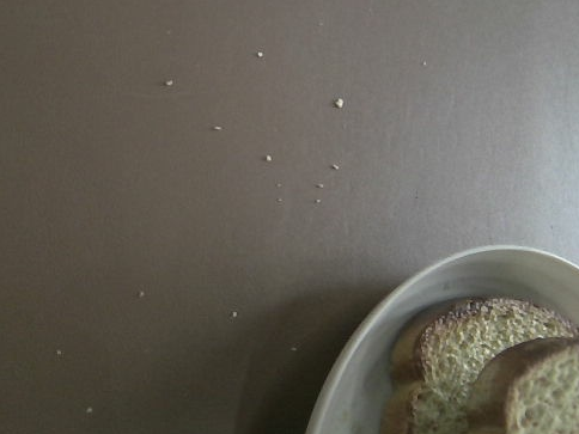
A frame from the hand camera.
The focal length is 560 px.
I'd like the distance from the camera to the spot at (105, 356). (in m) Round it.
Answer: 0.17 meters.
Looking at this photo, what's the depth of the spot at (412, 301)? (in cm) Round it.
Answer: 19 centimeters.
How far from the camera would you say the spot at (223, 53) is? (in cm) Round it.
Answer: 20 centimeters.
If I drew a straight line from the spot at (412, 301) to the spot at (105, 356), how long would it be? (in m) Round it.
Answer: 0.10 meters.
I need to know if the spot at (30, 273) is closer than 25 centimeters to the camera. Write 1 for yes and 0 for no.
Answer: 1
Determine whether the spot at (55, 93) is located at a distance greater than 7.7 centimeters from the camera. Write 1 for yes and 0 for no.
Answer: 1
